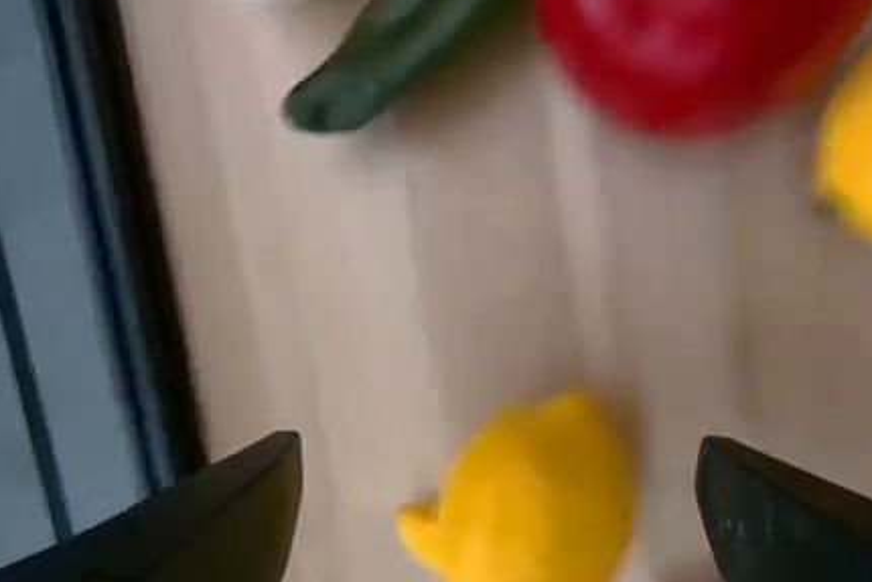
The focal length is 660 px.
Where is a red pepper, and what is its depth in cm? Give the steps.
Position in the image: (688, 45)
Endpoints: (554, 51), (842, 51)
Size in pixels = 842 − 554 = 288 px
Physical size ≈ 5.7 cm
Distance = focal length × physical size ÷ size in pixels = 660 × 5.7 ÷ 288 = 13.1 cm
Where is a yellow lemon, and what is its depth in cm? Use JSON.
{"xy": [522, 534], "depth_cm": 16.5}
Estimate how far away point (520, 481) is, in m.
0.167
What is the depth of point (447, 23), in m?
0.168
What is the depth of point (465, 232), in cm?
20.8
